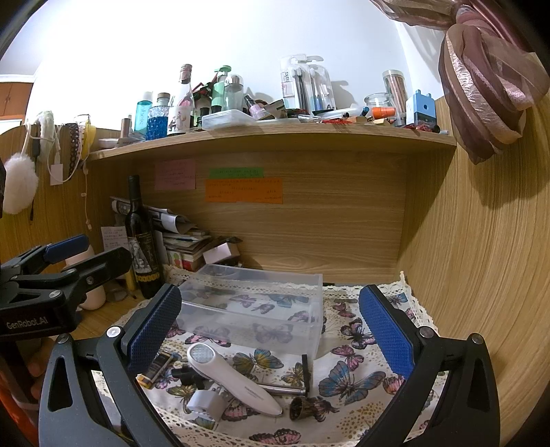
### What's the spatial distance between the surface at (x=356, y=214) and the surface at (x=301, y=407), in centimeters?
about 43.4 centimeters

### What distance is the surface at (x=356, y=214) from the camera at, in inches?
about 19.4 inches

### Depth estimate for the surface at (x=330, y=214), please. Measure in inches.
about 20.0 inches

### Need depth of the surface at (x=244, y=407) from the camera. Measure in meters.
about 0.196 meters

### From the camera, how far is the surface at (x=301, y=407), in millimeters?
about 191 millimeters

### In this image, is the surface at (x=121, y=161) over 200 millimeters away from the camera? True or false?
true

